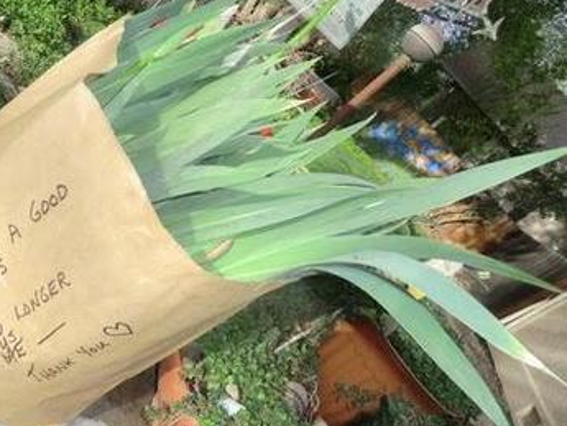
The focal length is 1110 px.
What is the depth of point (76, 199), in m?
1.270
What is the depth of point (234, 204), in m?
1.350
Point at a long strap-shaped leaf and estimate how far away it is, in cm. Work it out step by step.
Position in the image: (447, 300)
Opposite edges: (357, 252), (561, 380)
Size in the image = sqrt((561 - 357)**2 + (380 - 252)**2) = 241 px
Actual size ~ 27.5 cm
Depth = focal length * actual size / size in the image = 1110 * 27.5 / 241 = 126.7 cm
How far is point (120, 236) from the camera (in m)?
1.259
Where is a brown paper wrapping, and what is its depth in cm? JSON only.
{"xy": [33, 263], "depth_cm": 130.4}
